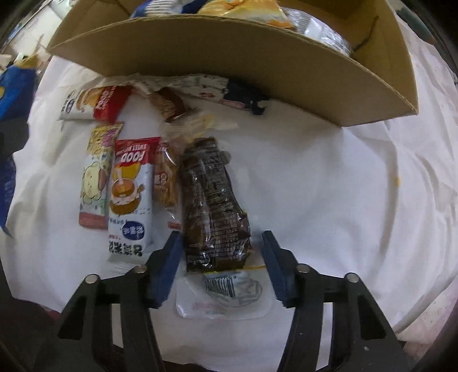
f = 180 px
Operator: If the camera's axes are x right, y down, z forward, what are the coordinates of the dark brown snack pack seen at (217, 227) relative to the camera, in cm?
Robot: (-0.3, 2.3, 10.6)
